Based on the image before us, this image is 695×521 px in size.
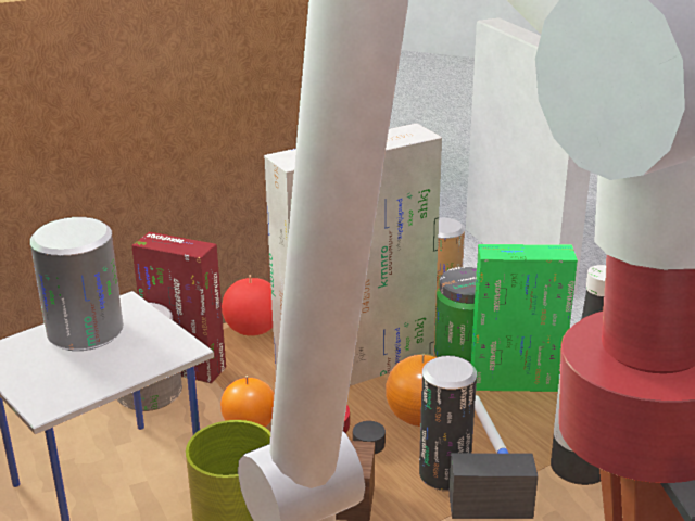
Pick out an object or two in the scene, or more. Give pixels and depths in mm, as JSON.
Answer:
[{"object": "block", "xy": [492, 485], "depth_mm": 956}, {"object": "box", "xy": [185, 291], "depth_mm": 1132}, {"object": "marker", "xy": [489, 427], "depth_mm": 1087}, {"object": "can", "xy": [77, 283], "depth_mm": 915}]

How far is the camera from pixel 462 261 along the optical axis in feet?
4.138

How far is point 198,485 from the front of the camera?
3.052ft

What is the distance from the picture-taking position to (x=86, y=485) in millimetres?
1025

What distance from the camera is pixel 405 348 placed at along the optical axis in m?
1.195

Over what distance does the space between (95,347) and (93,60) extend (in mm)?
571

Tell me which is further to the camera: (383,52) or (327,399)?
(327,399)

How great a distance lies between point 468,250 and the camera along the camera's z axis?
2.901 metres

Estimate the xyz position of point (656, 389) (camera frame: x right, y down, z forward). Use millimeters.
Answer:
(120, 50, 387)

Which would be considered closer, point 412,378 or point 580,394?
point 580,394

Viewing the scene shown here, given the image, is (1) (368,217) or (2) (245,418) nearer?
(1) (368,217)

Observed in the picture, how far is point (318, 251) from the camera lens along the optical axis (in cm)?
61.1

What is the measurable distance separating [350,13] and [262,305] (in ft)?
2.473

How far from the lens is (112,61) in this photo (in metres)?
1.391

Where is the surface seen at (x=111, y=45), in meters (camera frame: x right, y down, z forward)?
(-0.327, -0.299, 1.381)

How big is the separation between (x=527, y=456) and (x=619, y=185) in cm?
65.2

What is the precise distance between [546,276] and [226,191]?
0.628 metres

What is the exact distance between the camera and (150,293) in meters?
1.153
